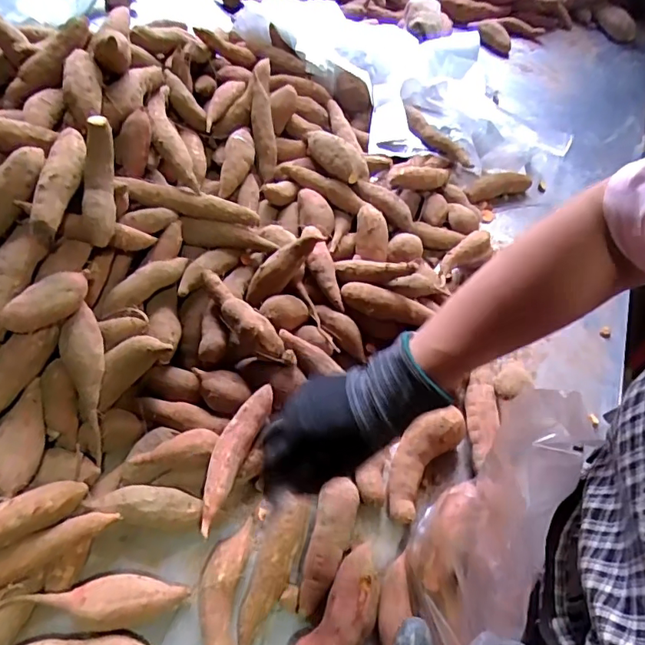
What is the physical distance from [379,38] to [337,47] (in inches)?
3.82

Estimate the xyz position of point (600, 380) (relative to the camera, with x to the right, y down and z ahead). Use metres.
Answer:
(0.328, 0.068, 0.598)

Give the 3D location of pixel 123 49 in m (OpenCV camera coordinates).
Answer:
(-0.213, -0.291, 0.541)

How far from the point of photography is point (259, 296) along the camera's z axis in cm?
59.0

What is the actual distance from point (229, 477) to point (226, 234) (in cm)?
27.7

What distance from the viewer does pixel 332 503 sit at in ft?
1.538

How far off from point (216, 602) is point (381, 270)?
0.369 metres

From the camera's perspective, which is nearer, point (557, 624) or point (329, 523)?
point (557, 624)

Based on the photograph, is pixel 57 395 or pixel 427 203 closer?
pixel 57 395

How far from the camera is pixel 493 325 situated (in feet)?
1.258

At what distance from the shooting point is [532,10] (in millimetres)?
1030

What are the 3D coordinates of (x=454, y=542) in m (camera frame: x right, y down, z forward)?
(0.104, 0.173, 0.398)

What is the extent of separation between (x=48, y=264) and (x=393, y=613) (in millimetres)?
443

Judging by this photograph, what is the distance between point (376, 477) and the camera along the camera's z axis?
498 mm

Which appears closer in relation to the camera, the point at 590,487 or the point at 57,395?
the point at 590,487

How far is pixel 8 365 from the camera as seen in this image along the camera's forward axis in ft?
1.472

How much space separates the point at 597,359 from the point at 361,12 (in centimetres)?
74.3

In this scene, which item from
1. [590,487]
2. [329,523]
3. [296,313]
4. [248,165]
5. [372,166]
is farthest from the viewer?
[372,166]

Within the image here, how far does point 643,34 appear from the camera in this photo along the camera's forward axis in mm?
1086

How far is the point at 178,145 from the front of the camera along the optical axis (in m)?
0.577

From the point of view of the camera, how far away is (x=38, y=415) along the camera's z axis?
0.463 metres

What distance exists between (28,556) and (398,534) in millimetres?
324

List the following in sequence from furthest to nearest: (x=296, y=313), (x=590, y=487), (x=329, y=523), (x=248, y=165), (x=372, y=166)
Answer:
(x=372, y=166)
(x=248, y=165)
(x=296, y=313)
(x=329, y=523)
(x=590, y=487)
